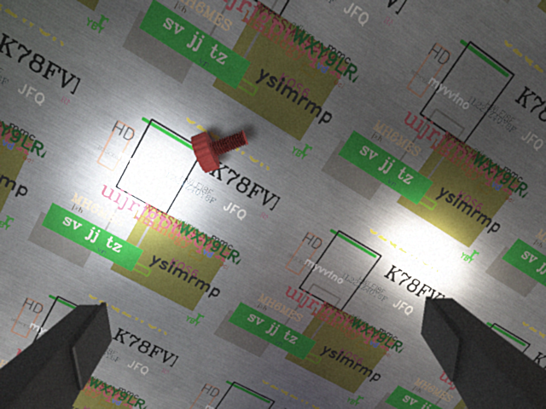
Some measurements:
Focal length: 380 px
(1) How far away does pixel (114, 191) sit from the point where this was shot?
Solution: 0.299 metres
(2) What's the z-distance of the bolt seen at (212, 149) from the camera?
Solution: 0.274 metres
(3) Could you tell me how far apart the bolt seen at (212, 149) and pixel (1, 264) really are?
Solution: 0.205 metres
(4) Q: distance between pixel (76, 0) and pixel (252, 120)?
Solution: 0.147 metres
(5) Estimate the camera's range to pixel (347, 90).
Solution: 0.286 metres
